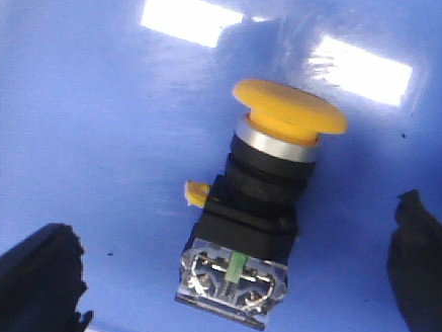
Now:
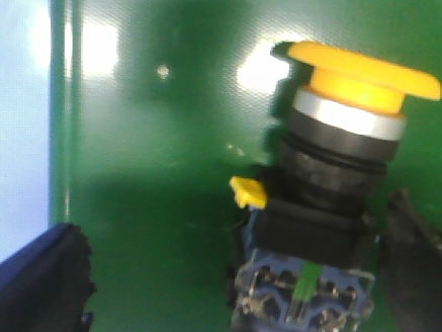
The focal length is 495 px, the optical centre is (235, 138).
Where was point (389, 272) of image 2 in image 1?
on the gripper
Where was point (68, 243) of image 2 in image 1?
on the gripper
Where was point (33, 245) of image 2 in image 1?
on the gripper
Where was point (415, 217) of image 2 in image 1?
on the gripper
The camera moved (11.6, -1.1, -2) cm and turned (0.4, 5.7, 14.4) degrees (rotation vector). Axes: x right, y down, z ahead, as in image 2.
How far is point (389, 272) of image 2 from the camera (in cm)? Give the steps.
Match in image 1: it moves with the camera, so can't triangulate
Estimated depth ~ 11.3 cm
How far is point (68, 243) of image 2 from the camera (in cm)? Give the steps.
Match in image 1: it moves with the camera, so can't triangulate
Estimated depth ~ 10.2 cm
